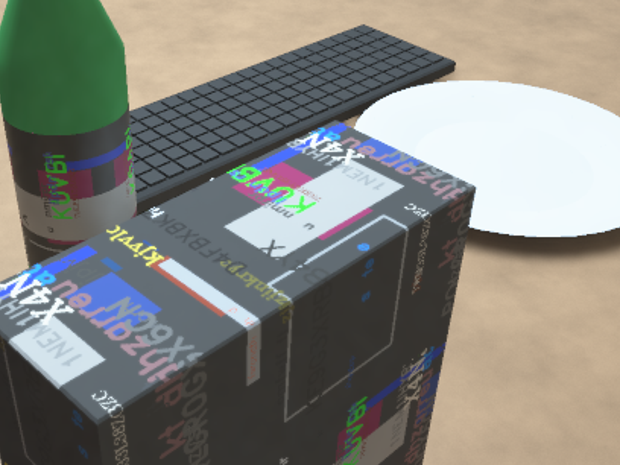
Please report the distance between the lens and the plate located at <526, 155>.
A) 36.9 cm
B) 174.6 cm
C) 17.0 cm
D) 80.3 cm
D
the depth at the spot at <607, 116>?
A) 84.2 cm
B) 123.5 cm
A
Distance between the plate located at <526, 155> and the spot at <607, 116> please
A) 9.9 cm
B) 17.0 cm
A
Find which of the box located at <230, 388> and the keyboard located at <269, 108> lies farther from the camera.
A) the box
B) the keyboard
B
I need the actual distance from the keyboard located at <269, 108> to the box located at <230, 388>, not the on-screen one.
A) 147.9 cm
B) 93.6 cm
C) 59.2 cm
C
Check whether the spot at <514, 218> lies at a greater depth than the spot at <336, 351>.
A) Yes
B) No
A
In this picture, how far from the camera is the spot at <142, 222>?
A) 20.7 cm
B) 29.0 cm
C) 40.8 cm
B
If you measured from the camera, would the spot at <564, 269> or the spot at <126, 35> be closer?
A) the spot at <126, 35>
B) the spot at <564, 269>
B
